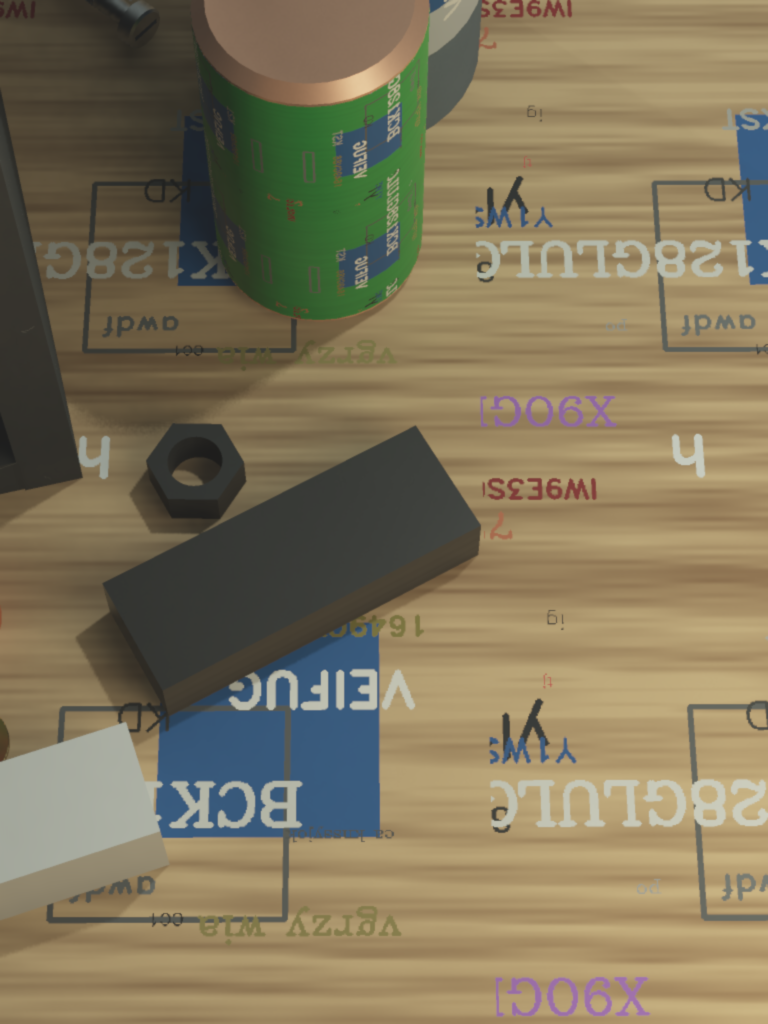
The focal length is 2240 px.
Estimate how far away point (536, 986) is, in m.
0.618
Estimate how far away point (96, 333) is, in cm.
70.9
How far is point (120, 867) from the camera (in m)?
0.621
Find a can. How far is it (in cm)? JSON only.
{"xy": [315, 147], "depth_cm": 62.1}
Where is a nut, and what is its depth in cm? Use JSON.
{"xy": [189, 447], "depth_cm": 68.3}
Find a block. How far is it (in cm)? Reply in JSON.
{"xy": [292, 569], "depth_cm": 65.0}
